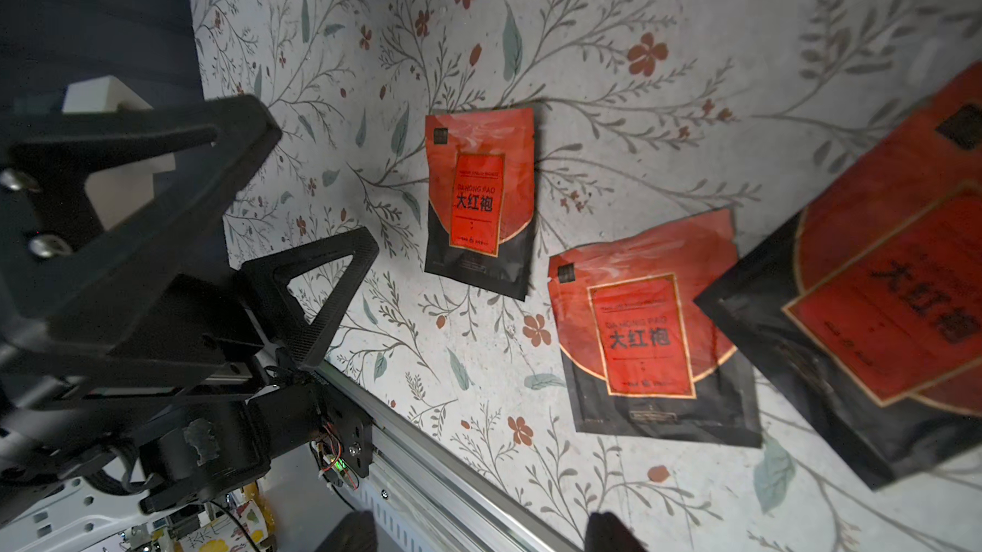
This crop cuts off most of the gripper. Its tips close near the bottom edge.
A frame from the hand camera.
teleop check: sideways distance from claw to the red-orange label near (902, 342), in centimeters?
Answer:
12.5 centimeters to the right, more or less.
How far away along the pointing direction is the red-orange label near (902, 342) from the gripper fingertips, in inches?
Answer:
1.3 inches or so.
